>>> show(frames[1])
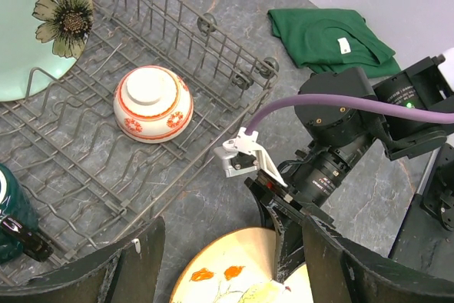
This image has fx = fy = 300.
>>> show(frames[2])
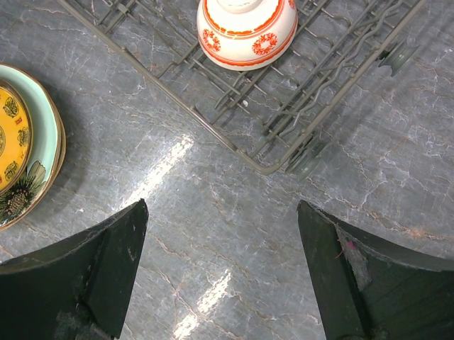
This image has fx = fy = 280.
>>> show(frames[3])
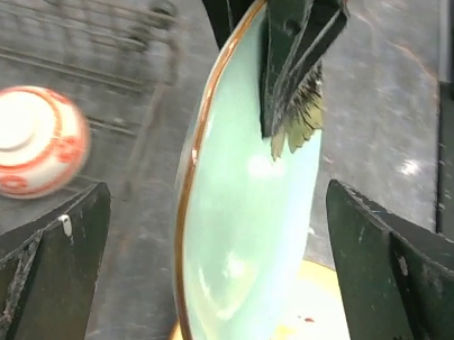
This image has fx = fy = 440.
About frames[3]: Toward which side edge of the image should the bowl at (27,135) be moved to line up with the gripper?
right
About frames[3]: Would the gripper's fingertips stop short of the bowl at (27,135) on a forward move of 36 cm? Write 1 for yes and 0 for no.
0
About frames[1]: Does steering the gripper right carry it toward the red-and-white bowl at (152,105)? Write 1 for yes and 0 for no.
0
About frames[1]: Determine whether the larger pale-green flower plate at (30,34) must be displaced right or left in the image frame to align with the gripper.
right
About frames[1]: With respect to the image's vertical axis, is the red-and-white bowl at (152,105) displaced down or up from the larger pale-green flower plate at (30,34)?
down
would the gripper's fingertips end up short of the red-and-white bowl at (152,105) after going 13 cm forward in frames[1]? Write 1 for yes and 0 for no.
1
